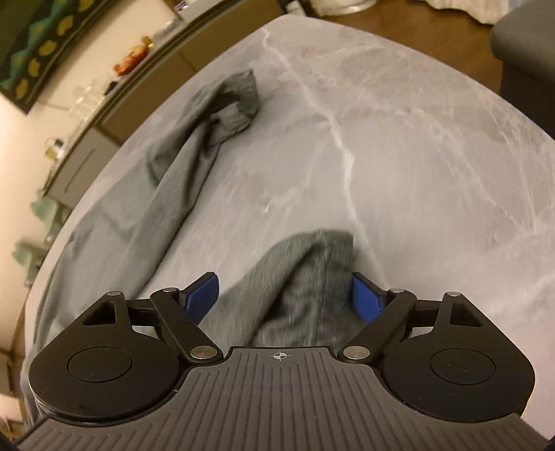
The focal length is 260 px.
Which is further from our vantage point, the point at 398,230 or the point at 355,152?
the point at 355,152

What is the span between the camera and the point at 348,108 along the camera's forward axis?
210mm

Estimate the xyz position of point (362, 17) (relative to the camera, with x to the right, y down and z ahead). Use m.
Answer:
(0.489, -1.287, 1.148)

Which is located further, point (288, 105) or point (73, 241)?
point (73, 241)

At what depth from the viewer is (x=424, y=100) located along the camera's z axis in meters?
0.179

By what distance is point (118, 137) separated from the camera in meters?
1.185

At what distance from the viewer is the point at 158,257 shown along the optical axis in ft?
0.783

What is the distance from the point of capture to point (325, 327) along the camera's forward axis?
0.120 meters

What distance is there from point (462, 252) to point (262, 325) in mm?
127

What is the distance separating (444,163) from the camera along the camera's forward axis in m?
0.154

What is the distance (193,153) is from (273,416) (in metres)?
0.263

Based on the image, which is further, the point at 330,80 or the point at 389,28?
the point at 389,28

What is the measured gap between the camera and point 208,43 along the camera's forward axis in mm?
1070

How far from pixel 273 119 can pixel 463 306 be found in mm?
235

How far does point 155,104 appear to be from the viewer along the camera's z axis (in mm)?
1175

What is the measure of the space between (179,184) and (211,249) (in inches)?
3.38

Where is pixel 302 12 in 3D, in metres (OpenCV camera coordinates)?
(0.121, -1.367, 1.234)
